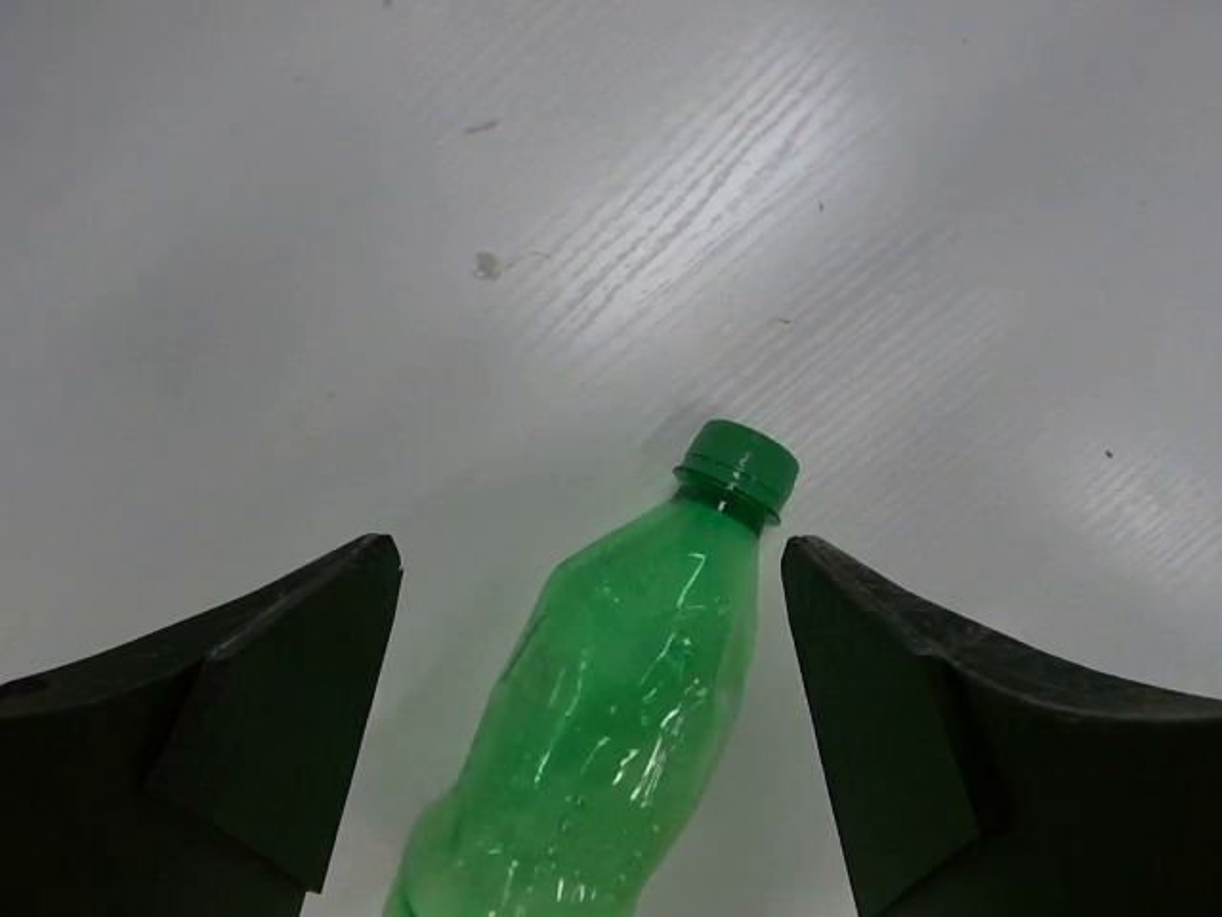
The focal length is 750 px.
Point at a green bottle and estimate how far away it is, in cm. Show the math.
Position in the image: (617, 696)
Edge pixels: (517, 644), (719, 753)
Size in the image = √((719 - 517)² + (753 - 644)²) = 230 px
Real size ≈ 5.8 cm
Distance from the camera = focal length · real size / size in the image = 750 · 5.8 / 230 = 18.9 cm
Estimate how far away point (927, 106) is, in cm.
21.9
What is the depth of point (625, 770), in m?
0.173
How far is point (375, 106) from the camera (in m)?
0.229
